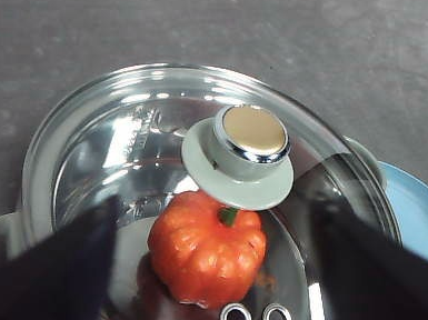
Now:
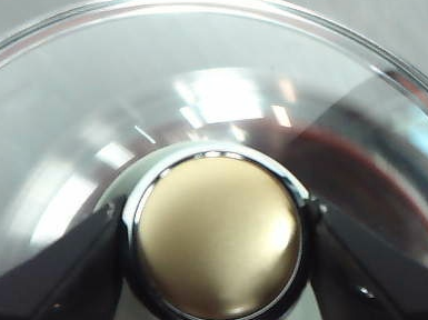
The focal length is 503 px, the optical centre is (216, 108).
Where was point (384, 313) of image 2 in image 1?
on the gripper
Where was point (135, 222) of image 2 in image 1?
moved
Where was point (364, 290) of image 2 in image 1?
on the gripper
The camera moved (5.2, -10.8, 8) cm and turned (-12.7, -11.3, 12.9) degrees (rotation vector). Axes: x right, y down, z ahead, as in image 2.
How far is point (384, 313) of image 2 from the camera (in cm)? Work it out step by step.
Match in image 1: it moves with the camera, so can't triangulate
Estimated depth ≈ 8.1 cm
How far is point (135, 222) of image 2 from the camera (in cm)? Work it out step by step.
Match in image 1: it moved, so can't triangulate
Estimated depth ≈ 11.2 cm
